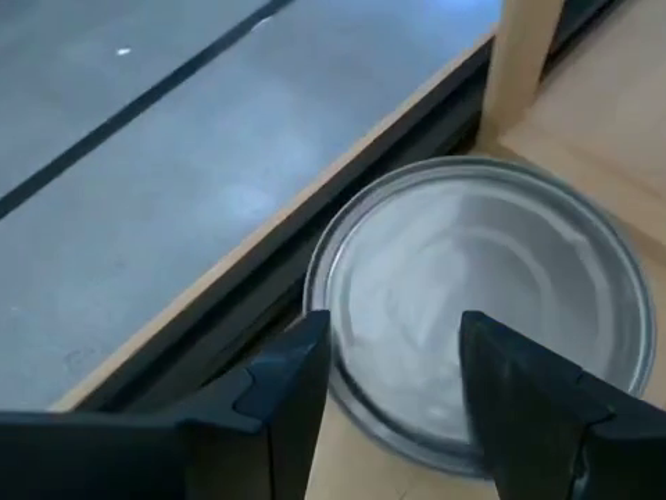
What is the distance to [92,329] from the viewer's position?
3.342 ft

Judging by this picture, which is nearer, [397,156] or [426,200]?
[426,200]

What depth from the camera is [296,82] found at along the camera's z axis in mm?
1216

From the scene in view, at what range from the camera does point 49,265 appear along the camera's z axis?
43.48 inches

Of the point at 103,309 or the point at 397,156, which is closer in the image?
the point at 397,156

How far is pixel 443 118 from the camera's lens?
15.7 centimetres

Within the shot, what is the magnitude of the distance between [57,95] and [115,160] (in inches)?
13.29

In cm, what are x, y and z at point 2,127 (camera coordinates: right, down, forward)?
(-93.5, -34.8, 131.0)

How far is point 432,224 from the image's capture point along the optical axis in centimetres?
11.6

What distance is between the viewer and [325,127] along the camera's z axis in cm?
113.1

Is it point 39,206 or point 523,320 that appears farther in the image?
point 39,206

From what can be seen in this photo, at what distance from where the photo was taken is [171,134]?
3.963ft

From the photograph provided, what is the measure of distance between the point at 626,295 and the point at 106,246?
1.16 m

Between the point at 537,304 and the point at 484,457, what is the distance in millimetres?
40

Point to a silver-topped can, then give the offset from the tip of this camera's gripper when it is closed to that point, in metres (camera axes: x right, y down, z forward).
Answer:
(490, 250), offset (0.025, -0.020, 0.005)

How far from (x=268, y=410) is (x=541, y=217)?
0.09 meters

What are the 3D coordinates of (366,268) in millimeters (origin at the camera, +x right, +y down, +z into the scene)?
(9, 5, 116)

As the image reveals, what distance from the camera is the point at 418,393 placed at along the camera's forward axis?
10.3cm

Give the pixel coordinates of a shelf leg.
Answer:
(526, 56)
